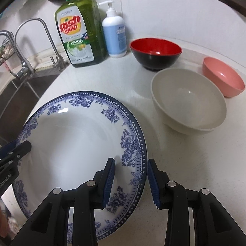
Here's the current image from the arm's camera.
> Which has the larger depth value, the white counter at <204, 161> or the point at <141, 103>?
A: the point at <141, 103> B: the white counter at <204, 161>
A
> Is it more than 50 cm from the camera to the pink bowl at <223, 77>?
A: No B: Yes
A
> How far is the beige bowl at <187, 102> from me, looking through this camera?
A: 20 cm B: 9 cm C: 14 cm
A
> Tell me how far it is between the pink bowl at <223, 77> and the beige bowl at <187, 102>.
A: 25 cm B: 18 cm C: 50 cm D: 36 cm
B
> dist the point at <119, 37> to the white counter at <204, 161>?
A: 19 cm B: 62 cm C: 112 cm D: 35 cm
D
